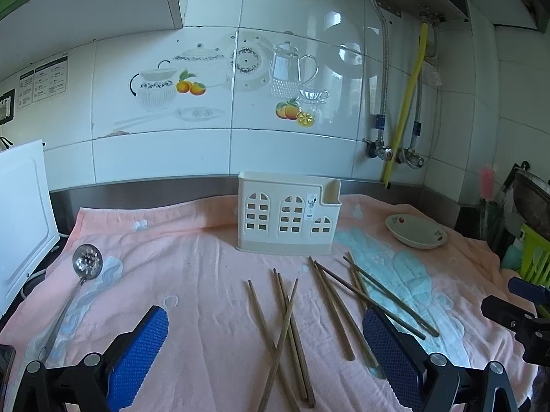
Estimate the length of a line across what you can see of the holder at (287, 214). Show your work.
Physical span ~ 18.9 cm
Edge pixels: (238, 211), (338, 218)
Span in pixels = sqrt((338 - 238)**2 + (218 - 211)**2) = 100 px
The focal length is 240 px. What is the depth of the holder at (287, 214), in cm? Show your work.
Depth = focal length * physical span / span in pixels = 240 * 18.9 / 100 = 45.4 cm
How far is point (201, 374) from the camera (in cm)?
22.9
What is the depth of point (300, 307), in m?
0.340
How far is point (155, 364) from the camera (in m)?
0.230
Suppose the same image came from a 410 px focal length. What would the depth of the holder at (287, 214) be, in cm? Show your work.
Depth = focal length * physical span / span in pixels = 410 * 18.9 / 100 = 77.5 cm
